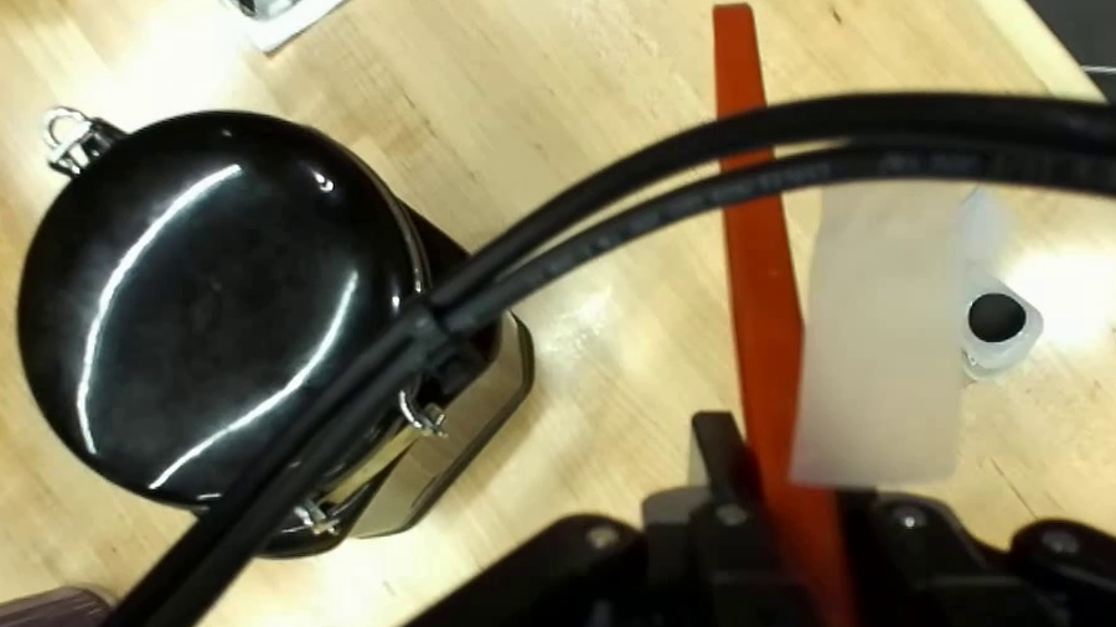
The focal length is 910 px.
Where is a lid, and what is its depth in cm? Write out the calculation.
Pixel: (226, 265)
Edges: (46, 417), (325, 137)
Apparent size = sqrt((325 - 46)**2 + (417 - 137)**2) = 395 px
Physical size ~ 9.7 cm
Depth = focal length * physical size / apparent size = 910 * 9.7 / 395 = 22.3 cm
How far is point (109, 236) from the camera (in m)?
0.225
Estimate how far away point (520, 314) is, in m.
0.424
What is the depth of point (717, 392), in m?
0.416
